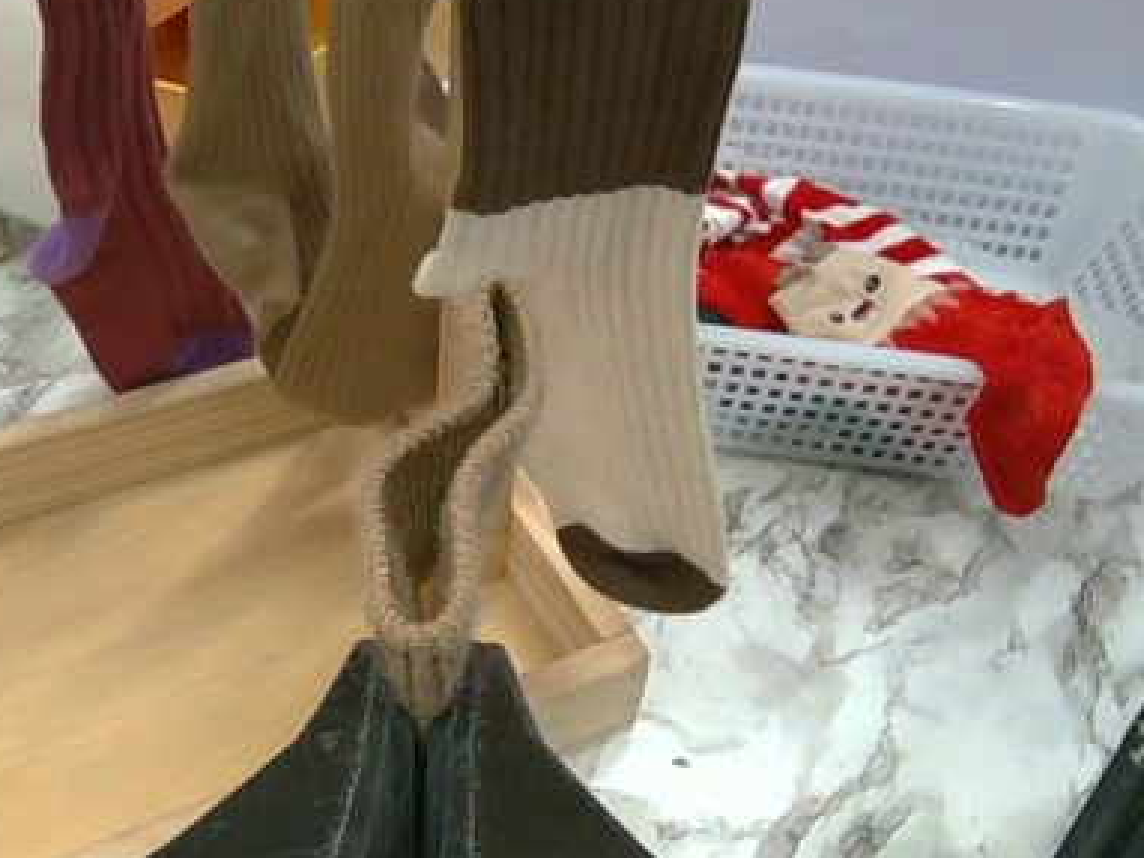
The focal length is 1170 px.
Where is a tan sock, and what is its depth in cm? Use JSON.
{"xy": [443, 476], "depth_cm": 13.1}
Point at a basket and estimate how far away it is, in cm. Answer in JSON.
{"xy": [1082, 204], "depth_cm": 70.3}
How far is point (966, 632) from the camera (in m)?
0.552
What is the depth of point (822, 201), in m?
0.692
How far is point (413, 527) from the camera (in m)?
0.126
